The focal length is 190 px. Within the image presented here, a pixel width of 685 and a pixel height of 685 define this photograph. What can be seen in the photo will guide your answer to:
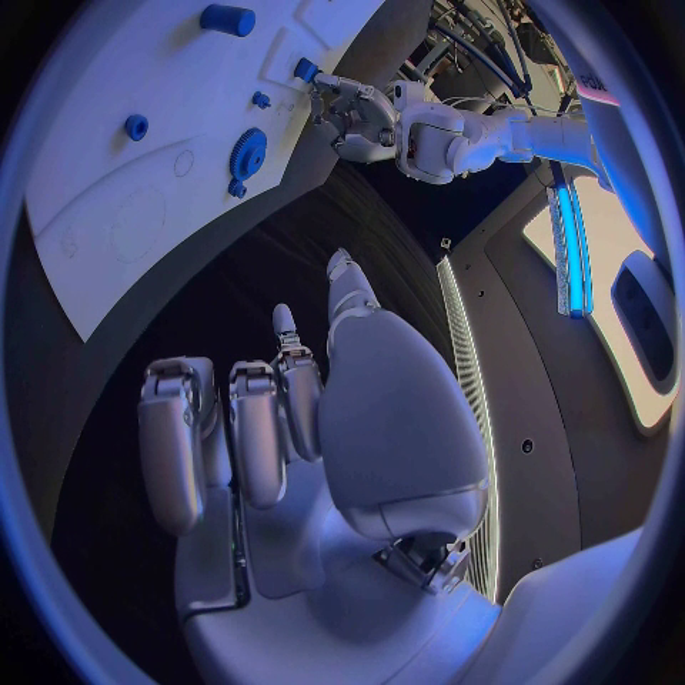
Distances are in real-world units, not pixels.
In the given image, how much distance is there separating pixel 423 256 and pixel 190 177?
275.5 centimetres

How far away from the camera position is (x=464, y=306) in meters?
1.736

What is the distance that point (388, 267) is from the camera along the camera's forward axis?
4.690 feet

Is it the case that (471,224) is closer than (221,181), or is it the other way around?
(221,181)

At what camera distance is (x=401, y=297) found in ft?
4.416

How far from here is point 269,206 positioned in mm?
376

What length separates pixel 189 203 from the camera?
152 mm

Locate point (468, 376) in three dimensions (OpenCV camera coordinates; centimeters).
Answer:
(105.7, 21.5, 131.5)

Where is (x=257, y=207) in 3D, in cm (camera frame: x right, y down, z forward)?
(-15.9, -21.8, 33.1)

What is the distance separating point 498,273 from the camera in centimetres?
148.8

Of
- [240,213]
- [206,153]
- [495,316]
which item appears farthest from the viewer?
[495,316]

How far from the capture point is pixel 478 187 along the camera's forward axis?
6.292 feet

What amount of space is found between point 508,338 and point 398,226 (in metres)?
1.736

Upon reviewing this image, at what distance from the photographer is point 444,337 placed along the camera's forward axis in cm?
159.2

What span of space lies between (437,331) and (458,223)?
1.766m

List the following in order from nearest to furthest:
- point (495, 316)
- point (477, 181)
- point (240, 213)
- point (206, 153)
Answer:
point (206, 153), point (240, 213), point (495, 316), point (477, 181)

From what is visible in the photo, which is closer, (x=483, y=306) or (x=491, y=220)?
(x=483, y=306)

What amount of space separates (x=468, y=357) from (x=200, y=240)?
1.781m

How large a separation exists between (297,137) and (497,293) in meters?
1.961

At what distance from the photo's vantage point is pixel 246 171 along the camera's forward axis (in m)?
0.189

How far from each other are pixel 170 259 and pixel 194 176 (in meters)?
0.091

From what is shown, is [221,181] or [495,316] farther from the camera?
[495,316]

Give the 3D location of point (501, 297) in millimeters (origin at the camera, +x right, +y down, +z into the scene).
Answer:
(1505, -329, 1353)
